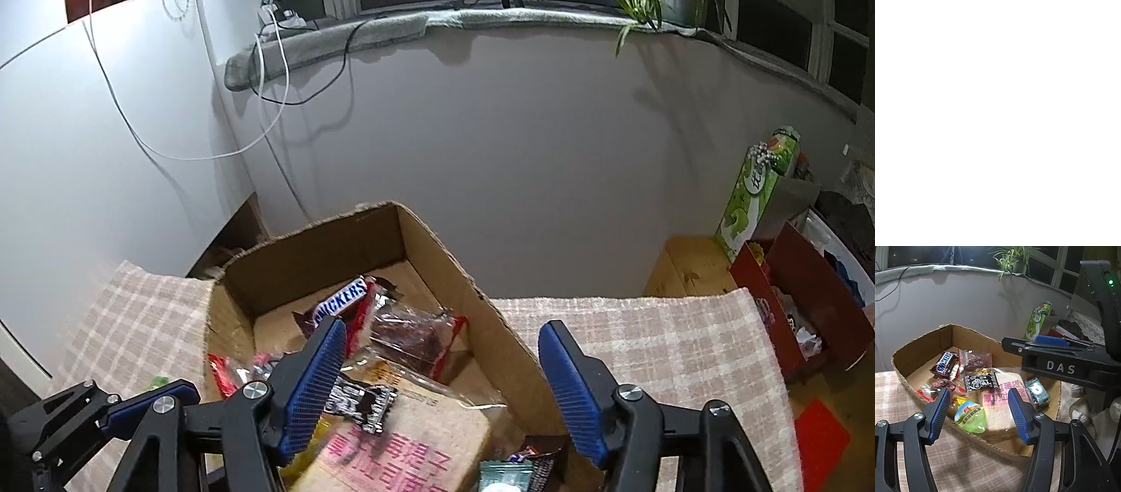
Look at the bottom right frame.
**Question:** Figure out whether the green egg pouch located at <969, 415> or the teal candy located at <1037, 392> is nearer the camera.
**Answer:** the green egg pouch

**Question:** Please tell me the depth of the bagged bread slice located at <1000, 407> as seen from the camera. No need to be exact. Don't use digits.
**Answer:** seventeen centimetres

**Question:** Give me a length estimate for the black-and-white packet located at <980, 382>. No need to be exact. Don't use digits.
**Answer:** five centimetres

